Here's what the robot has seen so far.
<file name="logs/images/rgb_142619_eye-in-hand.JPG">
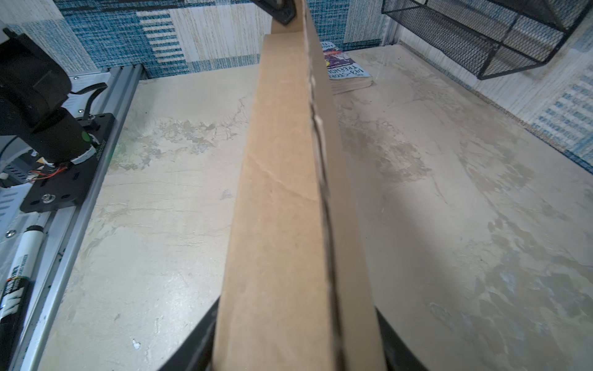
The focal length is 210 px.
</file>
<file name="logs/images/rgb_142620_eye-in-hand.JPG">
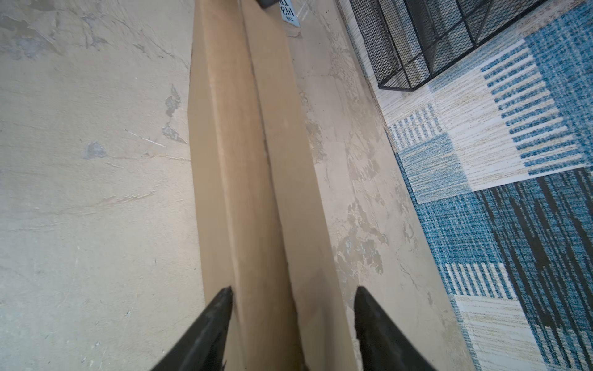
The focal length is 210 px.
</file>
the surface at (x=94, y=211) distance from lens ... 192 millimeters
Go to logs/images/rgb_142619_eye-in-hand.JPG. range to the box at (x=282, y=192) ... 86 millimeters
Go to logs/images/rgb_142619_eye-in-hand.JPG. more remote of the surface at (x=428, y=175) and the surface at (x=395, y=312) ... the surface at (x=428, y=175)
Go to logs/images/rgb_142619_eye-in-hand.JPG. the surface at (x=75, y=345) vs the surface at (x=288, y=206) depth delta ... 112 millimeters
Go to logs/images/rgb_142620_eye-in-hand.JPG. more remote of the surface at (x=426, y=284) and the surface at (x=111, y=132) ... the surface at (x=426, y=284)
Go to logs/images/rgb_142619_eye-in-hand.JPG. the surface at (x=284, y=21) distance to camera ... 200 millimeters
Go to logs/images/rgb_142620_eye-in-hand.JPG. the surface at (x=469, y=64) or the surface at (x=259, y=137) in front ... the surface at (x=259, y=137)
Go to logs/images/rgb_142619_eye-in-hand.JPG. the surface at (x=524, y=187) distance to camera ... 296 millimeters
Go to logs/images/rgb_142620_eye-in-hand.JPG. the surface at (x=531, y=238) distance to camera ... 381 millimeters
